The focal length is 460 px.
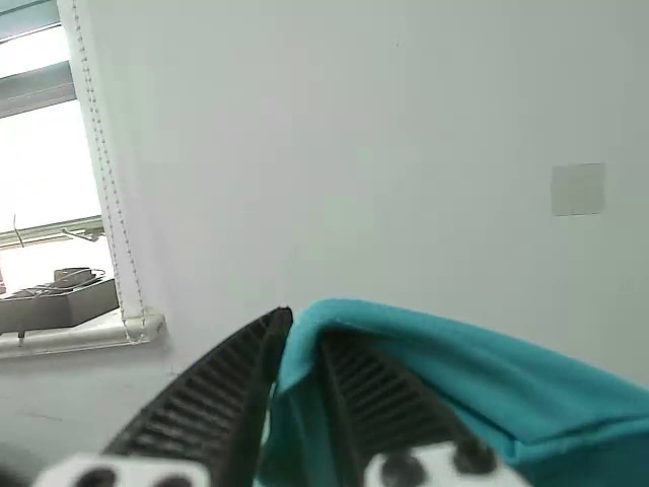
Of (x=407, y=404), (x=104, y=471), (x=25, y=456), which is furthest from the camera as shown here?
(x=25, y=456)

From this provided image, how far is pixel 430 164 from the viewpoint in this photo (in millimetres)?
567

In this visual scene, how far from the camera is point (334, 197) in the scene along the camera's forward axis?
0.59m

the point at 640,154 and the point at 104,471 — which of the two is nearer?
the point at 104,471

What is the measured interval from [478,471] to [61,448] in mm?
797

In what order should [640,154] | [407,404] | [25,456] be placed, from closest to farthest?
[407,404] < [640,154] < [25,456]

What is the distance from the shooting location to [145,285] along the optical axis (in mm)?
645

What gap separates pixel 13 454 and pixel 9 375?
5.03 inches

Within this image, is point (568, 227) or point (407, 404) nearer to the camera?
point (407, 404)

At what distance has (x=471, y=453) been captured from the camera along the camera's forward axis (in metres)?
0.08

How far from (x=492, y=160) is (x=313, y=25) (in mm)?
275

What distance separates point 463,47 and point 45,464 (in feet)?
2.74

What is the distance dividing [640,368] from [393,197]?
361mm

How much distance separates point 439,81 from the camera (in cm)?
55.2

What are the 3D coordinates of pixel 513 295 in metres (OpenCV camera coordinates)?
(0.236, 0.062, 0.570)

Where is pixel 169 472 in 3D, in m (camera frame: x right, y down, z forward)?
(-0.023, 0.035, 0.070)

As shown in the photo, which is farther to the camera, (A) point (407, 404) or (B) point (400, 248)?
(B) point (400, 248)

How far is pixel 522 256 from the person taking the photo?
1.846 ft

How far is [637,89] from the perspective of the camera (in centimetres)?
51.9

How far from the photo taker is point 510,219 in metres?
0.56

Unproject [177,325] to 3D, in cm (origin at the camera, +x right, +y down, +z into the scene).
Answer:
(-20.4, 11.2, 64.4)

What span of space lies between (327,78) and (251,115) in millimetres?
107

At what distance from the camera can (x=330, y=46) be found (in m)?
0.57
